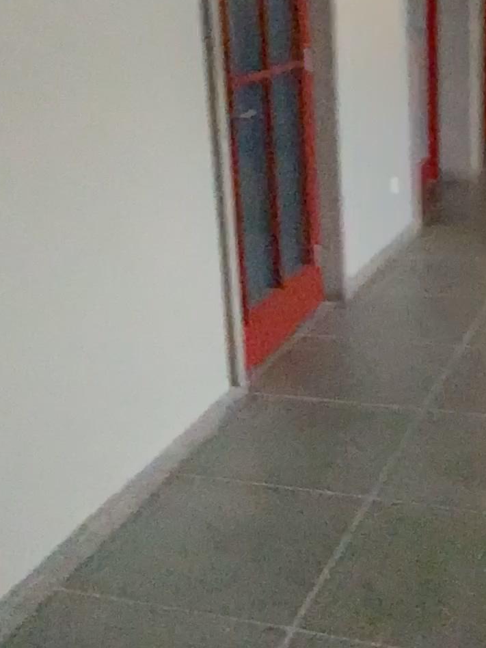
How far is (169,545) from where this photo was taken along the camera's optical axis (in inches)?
116

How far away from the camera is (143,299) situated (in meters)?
3.27

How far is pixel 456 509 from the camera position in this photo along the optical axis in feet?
9.99

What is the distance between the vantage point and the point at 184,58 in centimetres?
344

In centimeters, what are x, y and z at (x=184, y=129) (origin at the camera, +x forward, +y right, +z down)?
(348, -19, -62)

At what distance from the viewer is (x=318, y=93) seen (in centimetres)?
471

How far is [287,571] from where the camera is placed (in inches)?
110

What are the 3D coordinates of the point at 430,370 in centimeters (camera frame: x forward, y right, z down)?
(408, 71, 18)

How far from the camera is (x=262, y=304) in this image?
14.3 ft

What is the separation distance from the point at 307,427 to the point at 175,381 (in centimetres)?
49

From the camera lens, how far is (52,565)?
112 inches

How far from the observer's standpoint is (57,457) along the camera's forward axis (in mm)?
2862

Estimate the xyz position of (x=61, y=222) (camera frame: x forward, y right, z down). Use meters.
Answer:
(2.81, -0.47, -0.26)
